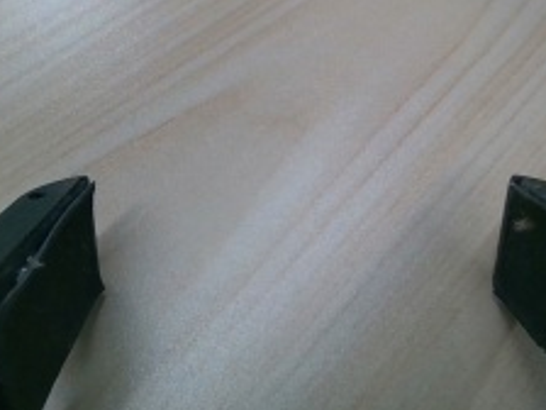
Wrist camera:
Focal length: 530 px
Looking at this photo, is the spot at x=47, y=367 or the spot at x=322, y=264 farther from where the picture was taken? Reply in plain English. Farther: the spot at x=322, y=264
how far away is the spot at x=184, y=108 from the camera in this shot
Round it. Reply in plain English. Around 12 centimeters.
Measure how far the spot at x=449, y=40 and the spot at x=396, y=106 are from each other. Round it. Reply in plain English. I get 3 centimeters.
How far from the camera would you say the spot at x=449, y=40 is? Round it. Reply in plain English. 14 centimeters, roughly.
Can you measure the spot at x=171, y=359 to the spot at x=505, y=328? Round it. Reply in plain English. Just about 7 centimeters.
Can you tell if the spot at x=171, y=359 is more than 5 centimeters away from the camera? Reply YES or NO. YES
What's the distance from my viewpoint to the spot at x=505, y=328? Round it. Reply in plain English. Close to 11 centimeters.
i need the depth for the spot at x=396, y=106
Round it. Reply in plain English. That's 13 centimeters.
